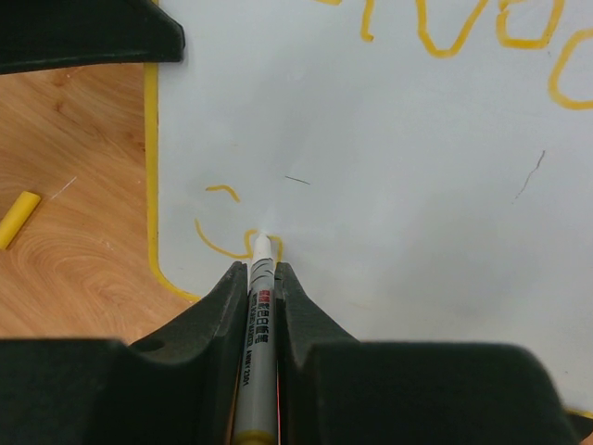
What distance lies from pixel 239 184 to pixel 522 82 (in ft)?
0.380

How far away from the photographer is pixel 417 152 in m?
0.158

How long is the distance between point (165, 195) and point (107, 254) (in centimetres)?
10.4

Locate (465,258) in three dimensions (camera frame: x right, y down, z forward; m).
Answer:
(0.078, 0.016, 0.186)

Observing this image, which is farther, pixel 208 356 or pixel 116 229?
pixel 116 229

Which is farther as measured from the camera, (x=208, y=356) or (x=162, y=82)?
(x=162, y=82)

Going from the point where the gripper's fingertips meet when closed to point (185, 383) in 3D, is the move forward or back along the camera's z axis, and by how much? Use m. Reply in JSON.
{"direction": "back", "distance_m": 0.099}

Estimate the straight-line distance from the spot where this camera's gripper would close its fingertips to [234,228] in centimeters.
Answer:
5.6

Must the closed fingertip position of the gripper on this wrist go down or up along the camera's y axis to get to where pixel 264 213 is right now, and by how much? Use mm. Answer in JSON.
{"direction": "up", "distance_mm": 23}

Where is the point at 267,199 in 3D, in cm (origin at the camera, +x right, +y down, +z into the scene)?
(-1.4, -1.1, 18.5)

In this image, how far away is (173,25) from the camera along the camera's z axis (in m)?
0.140

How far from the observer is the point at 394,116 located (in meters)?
0.151

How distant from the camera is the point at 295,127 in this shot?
0.526 feet

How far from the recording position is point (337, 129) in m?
0.158

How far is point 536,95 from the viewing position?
139 mm

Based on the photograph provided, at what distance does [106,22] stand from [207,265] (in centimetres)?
12.8

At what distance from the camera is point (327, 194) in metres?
0.178

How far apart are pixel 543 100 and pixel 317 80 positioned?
7.8cm

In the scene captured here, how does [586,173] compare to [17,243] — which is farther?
[17,243]

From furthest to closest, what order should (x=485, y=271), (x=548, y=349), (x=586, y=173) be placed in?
(x=548, y=349) > (x=485, y=271) > (x=586, y=173)

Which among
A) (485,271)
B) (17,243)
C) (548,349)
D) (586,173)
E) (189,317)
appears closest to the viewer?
(189,317)

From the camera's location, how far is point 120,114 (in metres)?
0.293

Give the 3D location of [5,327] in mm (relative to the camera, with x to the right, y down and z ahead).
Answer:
(-188, 68, 247)

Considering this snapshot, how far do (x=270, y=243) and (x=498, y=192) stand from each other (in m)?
0.099

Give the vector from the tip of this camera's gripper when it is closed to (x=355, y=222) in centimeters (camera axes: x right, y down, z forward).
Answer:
(3.9, -1.8, 3.6)

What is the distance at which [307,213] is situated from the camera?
0.186 m

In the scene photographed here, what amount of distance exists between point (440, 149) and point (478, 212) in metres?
0.035
